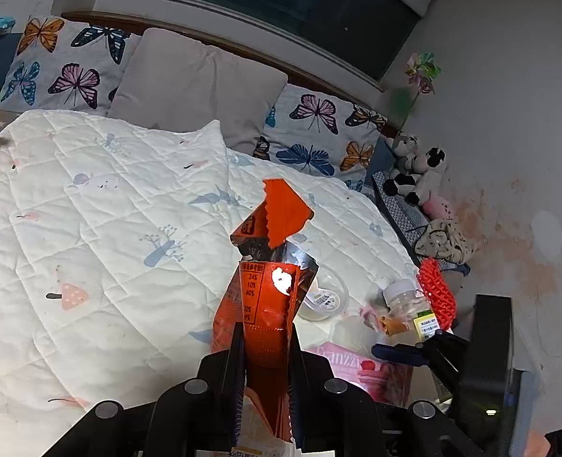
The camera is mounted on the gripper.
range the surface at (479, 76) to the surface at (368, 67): 88.2 cm
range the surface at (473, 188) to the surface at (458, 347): 128.7 cm
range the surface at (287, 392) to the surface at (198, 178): 32.8 cm
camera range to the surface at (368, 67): 186.8 cm
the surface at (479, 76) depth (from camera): 118.6 cm
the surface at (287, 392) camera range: 9.0 cm
